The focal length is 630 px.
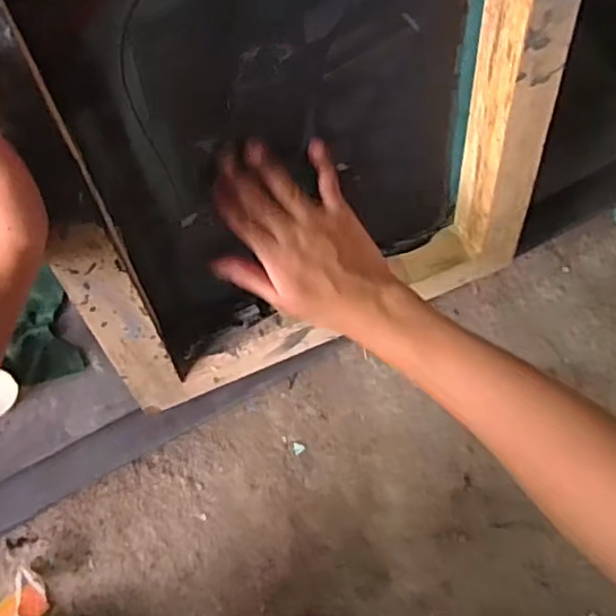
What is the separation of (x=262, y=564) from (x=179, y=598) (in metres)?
0.071

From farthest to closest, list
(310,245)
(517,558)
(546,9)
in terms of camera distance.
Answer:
1. (517,558)
2. (310,245)
3. (546,9)

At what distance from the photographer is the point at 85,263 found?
340 millimetres

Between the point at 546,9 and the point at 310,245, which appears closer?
the point at 546,9

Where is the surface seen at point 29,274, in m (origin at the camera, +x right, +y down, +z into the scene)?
(-0.130, -0.017, 0.282)

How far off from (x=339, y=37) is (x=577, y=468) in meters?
0.252

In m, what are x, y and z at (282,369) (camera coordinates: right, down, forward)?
(-0.025, 0.041, 0.532)

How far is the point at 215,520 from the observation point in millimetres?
574

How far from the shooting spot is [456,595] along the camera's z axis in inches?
23.21

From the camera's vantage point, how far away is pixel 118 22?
27.0 centimetres

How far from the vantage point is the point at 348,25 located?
1.093 feet

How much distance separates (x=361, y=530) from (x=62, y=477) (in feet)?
0.798

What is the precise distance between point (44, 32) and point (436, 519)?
497mm

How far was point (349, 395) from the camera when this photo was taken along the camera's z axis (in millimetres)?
596

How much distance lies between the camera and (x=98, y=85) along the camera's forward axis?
0.291 metres

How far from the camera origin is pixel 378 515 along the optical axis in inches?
22.87

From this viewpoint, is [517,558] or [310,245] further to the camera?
[517,558]

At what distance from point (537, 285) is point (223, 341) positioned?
31.8cm

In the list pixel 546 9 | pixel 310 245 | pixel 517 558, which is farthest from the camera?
pixel 517 558

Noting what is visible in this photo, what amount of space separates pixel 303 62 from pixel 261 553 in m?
0.407

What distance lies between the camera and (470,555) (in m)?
0.598

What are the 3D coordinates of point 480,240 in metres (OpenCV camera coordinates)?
(0.129, -0.059, 0.504)
